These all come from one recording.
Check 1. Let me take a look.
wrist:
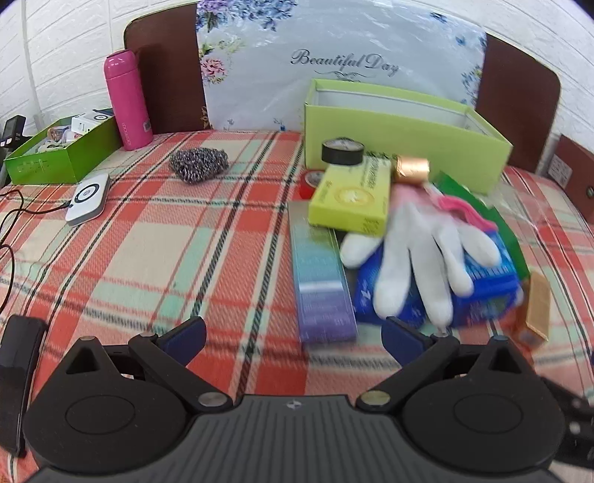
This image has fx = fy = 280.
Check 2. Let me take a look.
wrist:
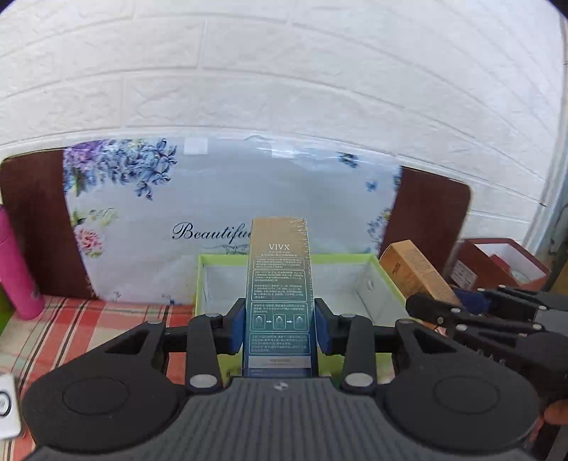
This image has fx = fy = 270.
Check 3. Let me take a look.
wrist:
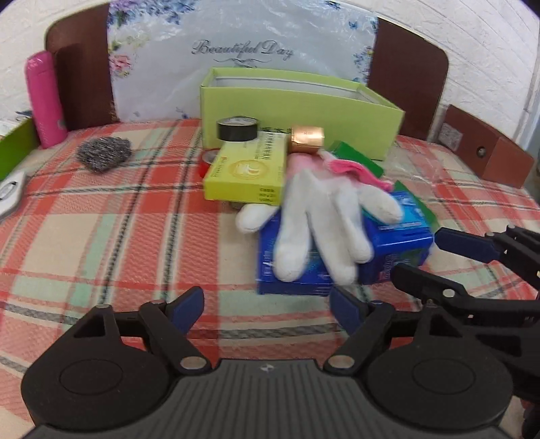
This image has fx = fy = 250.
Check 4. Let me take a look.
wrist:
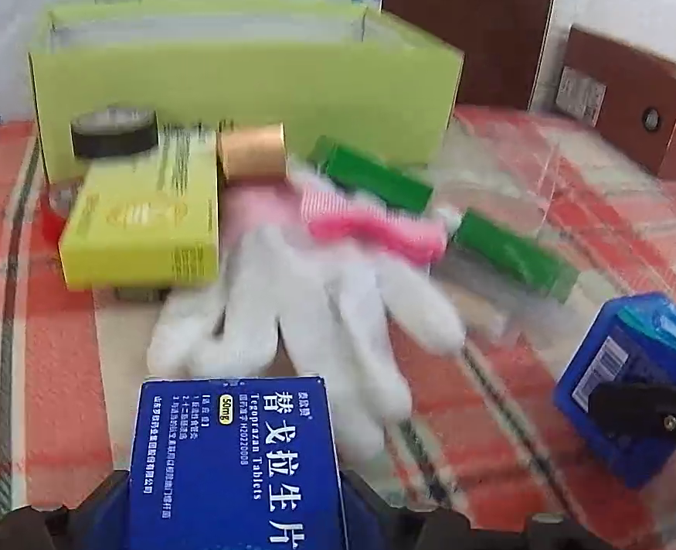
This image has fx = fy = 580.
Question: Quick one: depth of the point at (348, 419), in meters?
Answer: 0.198 m

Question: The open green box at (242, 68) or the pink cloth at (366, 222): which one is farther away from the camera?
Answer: the open green box

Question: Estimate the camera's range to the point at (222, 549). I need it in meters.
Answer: 0.116 m

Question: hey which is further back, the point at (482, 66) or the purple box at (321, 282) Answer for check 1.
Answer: the point at (482, 66)

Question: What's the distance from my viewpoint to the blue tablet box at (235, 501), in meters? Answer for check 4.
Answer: 0.127 m

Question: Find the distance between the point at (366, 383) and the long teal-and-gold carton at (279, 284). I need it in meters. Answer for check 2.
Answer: 0.086 m

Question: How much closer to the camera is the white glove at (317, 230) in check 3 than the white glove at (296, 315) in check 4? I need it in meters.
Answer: 0.036 m

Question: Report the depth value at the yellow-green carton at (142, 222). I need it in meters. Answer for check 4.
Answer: 0.233 m

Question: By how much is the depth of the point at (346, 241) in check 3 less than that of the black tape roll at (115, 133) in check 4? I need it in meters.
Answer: 0.107 m

